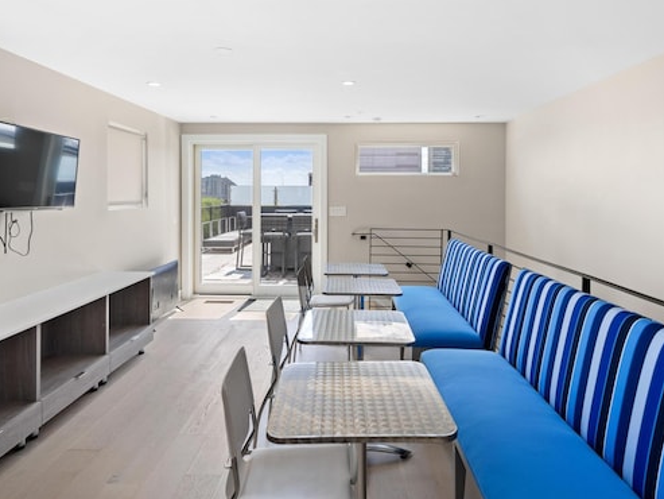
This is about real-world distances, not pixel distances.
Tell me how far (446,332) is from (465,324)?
0.28 metres

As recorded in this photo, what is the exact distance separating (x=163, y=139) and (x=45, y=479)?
14.4ft

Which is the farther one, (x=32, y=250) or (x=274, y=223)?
(x=274, y=223)

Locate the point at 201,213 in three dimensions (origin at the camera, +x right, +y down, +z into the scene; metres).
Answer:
(-1.64, -0.45, 6.91)

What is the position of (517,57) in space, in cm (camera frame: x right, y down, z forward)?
(122, -126, 358)

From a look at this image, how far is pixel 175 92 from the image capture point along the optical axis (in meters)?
4.76

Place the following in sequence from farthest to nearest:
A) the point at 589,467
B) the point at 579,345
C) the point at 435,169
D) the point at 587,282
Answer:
the point at 435,169 → the point at 587,282 → the point at 579,345 → the point at 589,467

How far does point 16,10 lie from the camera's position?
275 cm

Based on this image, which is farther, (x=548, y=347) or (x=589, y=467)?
(x=548, y=347)

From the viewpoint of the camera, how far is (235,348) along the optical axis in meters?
4.58

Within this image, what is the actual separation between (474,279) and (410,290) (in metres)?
1.04

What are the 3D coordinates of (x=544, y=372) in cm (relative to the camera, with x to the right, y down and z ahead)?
(92, 53, 236)

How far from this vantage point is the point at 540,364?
2.42 m

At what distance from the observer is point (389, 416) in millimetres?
1615

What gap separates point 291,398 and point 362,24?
82.3 inches

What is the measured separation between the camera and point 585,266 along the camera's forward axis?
14.8 ft

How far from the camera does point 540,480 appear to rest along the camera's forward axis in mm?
1587

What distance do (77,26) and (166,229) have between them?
3.49 m

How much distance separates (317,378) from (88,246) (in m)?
3.16

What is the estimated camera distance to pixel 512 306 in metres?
2.98

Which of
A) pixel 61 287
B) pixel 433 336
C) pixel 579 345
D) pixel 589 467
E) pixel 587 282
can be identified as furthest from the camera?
pixel 61 287

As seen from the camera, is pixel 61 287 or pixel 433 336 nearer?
pixel 433 336

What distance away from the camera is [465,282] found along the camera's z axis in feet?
13.0
